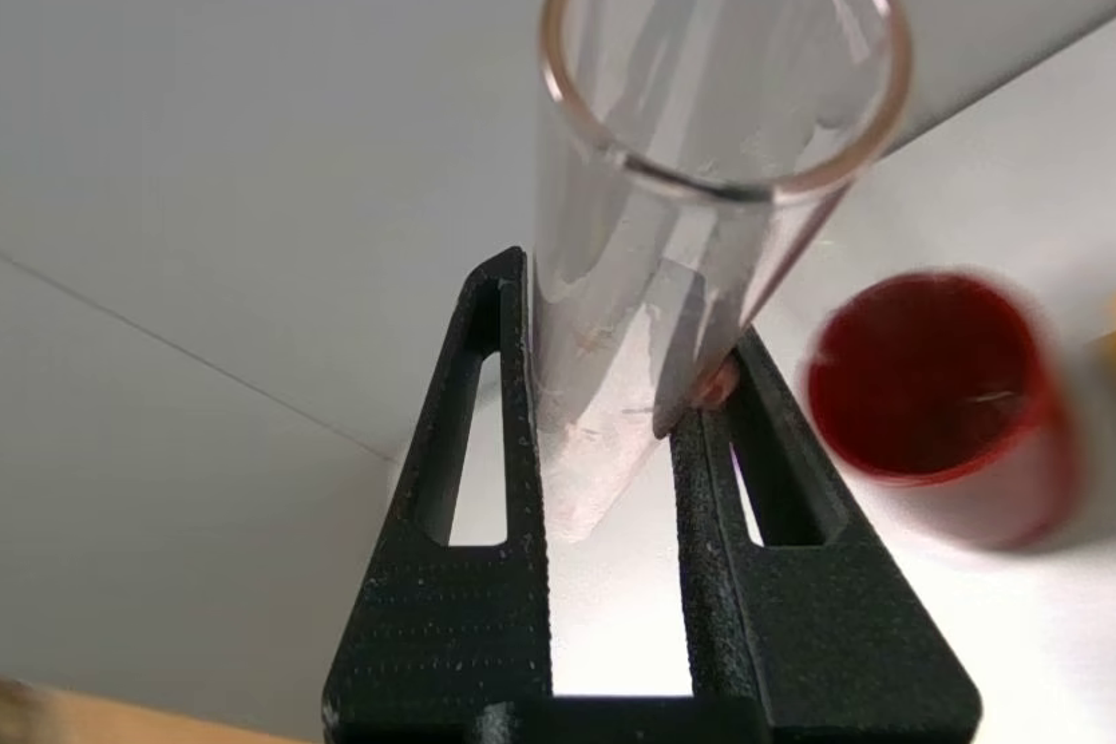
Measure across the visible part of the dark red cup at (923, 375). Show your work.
Actual span ≈ 11.2 cm
Edge pixels: (883, 281), (996, 547)
Span in the image = sqrt((996 - 883)^2 + (547 - 281)^2) = 289 px
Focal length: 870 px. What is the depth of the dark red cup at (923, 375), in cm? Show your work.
Depth = focal length * actual span / span in the image = 870 * 11.2 / 289 = 33.7 cm
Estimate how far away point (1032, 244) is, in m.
0.389
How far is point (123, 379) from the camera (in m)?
0.543
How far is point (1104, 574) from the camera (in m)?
0.311
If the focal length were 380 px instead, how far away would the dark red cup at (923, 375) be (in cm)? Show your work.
Depth = focal length * actual span / span in the image = 380 * 11.2 / 289 = 14.7 cm
